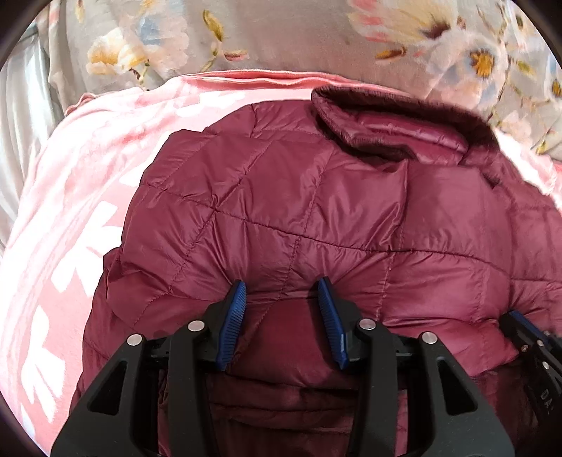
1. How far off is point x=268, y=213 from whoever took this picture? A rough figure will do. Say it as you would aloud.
fourteen centimetres
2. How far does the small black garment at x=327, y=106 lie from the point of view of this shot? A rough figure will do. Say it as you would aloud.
not in the image
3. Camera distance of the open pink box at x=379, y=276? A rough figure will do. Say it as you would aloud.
no open pink box visible
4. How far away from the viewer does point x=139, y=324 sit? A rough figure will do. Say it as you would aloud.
ten centimetres
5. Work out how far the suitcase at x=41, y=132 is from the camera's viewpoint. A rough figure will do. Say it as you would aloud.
not visible
